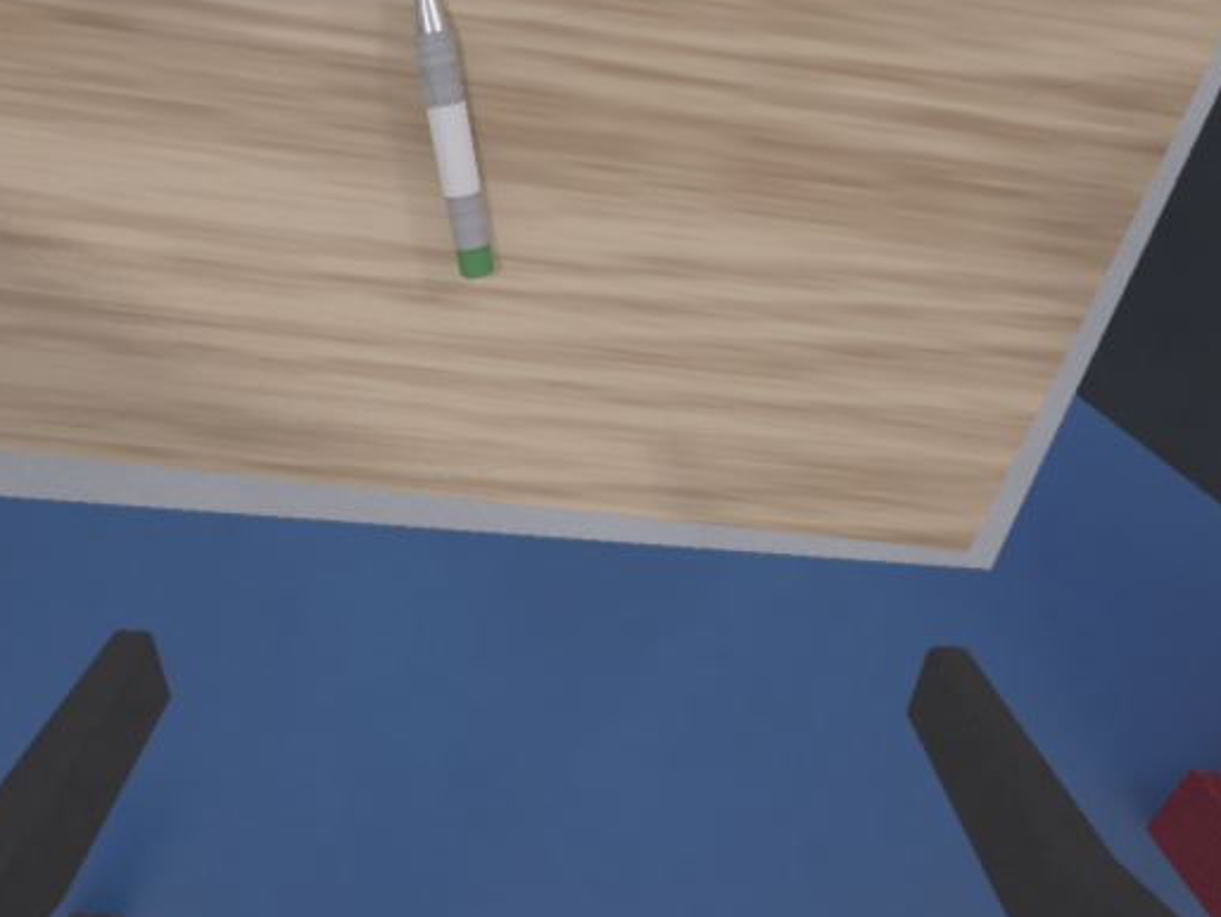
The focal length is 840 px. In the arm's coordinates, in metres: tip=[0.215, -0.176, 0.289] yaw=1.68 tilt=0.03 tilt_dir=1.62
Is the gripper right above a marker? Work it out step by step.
Marker: pixel (450, 122)
Going straight down, the gripper lands at: (524, 195)
Offset right in the picture ≈ -0.027 m
Offset up in the picture ≈ 0.029 m
Picture right, in the arm's axes = (cos(yaw), sin(yaw)) = (cos(1.68), sin(1.68)) = (-0.109, 0.994)
Picture up, in the arm's axes = (-sin(yaw), cos(yaw)) = (-0.994, -0.109)
Move = offset right × picture right + offset up × picture up = -0.027 × (-0.109, 0.994) + 0.029 × (-0.994, -0.109) = (-0.026, -0.030) m
Goal = tip + move = (0.215, -0.176) + (-0.026, -0.030) = (0.189, -0.206) m
Distance to move = √((-0.026)² + (-0.030)²) = 0.040 m
Lined up (within 0.02 m)? 0.040 ≥ 0.02, so no
